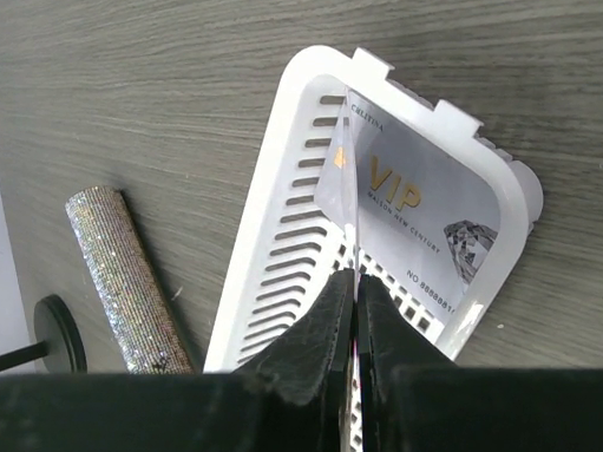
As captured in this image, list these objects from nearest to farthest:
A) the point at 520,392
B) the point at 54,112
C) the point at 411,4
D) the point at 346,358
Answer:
the point at 520,392 → the point at 346,358 → the point at 411,4 → the point at 54,112

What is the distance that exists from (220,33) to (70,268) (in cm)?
36.0

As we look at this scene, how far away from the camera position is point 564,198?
0.16 meters

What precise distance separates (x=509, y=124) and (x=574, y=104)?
0.02 metres

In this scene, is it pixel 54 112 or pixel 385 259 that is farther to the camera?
pixel 54 112

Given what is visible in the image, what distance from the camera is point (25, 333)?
31.24 inches

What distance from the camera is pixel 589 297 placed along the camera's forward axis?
15.8 cm

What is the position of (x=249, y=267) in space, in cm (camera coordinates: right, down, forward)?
(-2.2, 1.9, 23.6)

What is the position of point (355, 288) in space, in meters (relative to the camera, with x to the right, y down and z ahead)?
(0.014, 0.015, 0.126)

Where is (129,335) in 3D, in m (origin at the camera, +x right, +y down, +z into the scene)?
(-0.115, 0.075, 0.363)

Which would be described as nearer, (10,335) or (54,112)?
(54,112)

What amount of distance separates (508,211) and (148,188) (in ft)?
0.96

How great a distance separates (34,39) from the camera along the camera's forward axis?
1.567 ft

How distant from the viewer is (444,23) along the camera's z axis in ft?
0.58

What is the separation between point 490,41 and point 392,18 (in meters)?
0.04

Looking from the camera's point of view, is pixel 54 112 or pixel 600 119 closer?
pixel 600 119

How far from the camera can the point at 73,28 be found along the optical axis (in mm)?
412

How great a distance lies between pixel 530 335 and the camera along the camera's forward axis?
0.18 metres

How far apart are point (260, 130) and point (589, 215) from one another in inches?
6.64

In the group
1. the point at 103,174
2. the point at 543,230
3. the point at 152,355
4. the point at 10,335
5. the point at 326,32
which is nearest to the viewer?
the point at 543,230

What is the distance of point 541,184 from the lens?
0.16m

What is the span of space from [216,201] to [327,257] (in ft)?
0.32

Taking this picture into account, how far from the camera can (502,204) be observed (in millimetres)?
136
